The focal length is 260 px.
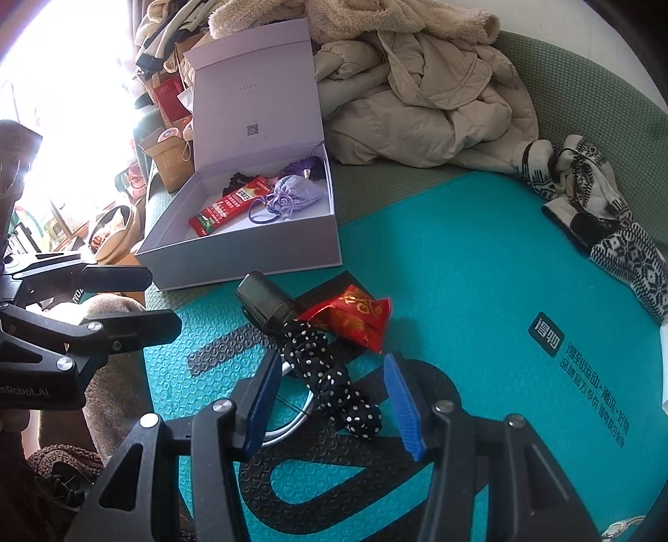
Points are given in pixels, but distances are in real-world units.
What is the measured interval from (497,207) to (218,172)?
1.468 ft

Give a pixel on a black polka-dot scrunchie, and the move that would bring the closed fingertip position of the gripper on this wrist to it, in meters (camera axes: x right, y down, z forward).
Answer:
(334, 380), offset (0.001, 0.022, 0.027)

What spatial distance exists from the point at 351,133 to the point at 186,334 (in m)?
0.397

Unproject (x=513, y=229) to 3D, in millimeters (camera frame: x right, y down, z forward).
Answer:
(243, -79, 273)

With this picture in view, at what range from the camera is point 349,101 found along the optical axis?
37.1 cm

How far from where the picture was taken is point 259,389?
88 mm

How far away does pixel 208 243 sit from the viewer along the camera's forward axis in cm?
22.2

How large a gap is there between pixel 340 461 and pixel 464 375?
0.112 m

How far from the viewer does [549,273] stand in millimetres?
221

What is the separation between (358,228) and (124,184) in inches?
55.92

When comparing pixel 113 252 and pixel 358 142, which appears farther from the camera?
pixel 113 252

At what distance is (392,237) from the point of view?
278mm

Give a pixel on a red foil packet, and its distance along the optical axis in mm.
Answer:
(355, 317), 183 mm

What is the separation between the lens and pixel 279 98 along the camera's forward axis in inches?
13.04

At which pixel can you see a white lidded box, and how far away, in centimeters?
(246,263), 24.5 centimeters

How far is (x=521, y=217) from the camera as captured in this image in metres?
0.286

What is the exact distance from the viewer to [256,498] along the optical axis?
0.419ft

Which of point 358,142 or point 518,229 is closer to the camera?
point 518,229

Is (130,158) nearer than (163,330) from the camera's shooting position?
No

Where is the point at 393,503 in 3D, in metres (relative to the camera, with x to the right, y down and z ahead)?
(0.041, 0.143, 0.121)

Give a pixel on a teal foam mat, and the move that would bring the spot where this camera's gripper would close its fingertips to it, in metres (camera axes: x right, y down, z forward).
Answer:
(480, 267), offset (0.157, -0.058, 0.108)
